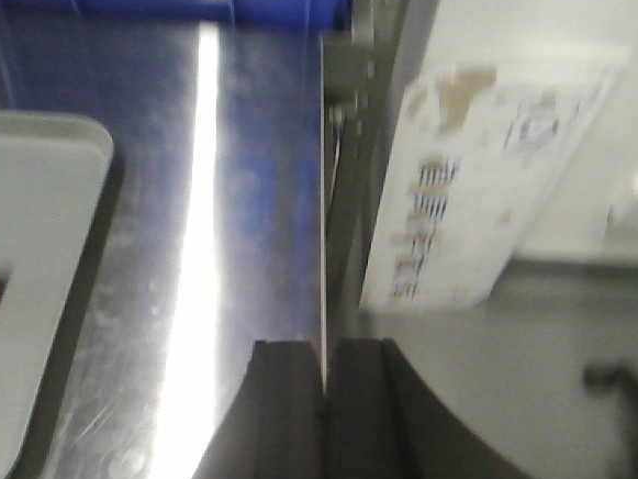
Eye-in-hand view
the printed label at (489, 171) depth value = 0.93 meters
the point at (2, 389) camera distance = 0.27 meters
camera-to-point at (618, 418) distance = 1.14 meters
camera-to-point at (314, 318) distance = 0.30 meters
the point at (67, 379)/the point at (574, 468) farther from lens = The point at (574, 468)
farther one between the point at (70, 401) and the point at (439, 81) = The point at (439, 81)
